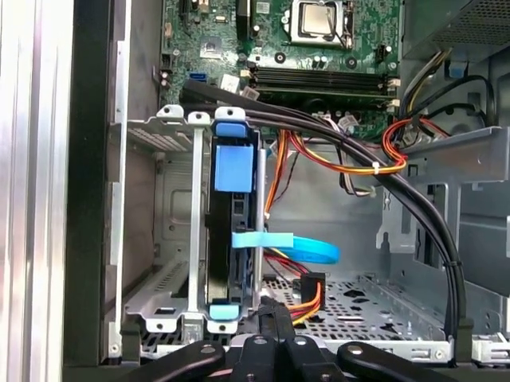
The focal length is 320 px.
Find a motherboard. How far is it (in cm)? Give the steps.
Location: (311, 56)
Edges: (160, 68), (398, 68)
Apparent size = 398 - 160 = 238 px
Real size ≈ 24.4 cm
Distance = focal length · real size / apparent size = 320 · 24.4 / 238 = 32.8 cm
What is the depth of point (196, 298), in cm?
18.5
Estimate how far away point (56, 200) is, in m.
0.328
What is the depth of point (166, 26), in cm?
31.2
